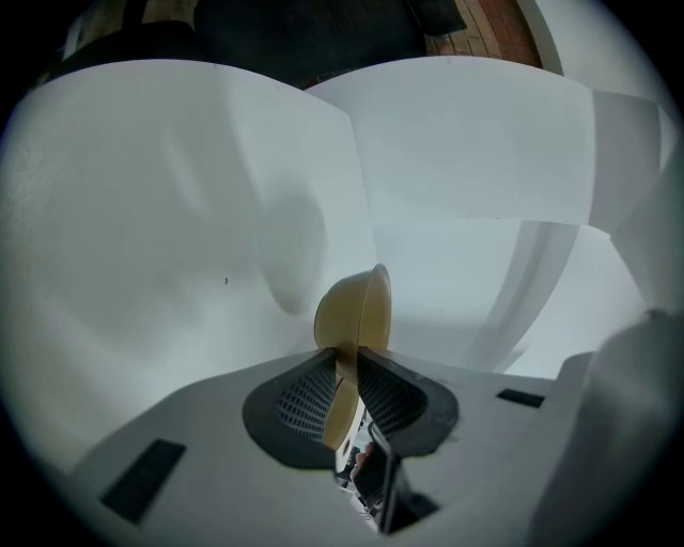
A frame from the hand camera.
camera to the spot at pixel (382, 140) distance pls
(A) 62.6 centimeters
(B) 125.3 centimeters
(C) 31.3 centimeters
(C)
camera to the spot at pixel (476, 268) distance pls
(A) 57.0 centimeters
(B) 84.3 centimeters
(A)
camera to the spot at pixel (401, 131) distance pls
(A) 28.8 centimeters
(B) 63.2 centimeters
(A)
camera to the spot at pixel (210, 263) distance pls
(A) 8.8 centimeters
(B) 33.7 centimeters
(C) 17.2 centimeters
(A)
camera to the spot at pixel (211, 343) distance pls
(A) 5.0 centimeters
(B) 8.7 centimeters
(B)
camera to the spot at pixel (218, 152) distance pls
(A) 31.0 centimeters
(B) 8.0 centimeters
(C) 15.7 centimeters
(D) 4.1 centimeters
(B)
